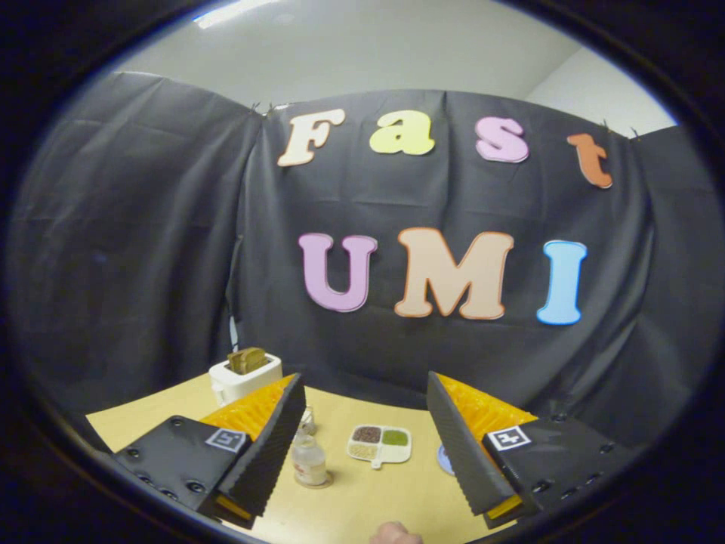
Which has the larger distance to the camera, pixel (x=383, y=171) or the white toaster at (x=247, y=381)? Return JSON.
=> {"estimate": "pixel (x=383, y=171)"}
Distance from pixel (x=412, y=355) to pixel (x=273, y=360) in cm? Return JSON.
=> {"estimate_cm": 43.9}
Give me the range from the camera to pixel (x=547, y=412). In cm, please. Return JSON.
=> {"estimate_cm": 53.6}
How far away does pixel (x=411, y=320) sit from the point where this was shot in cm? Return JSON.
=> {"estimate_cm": 75.6}
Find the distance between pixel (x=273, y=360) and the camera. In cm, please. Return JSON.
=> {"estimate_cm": 65.3}
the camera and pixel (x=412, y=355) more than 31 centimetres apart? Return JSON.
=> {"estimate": true}
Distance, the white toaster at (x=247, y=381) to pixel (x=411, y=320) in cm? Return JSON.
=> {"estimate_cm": 53.0}
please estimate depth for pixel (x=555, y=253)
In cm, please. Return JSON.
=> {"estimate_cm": 56.8}
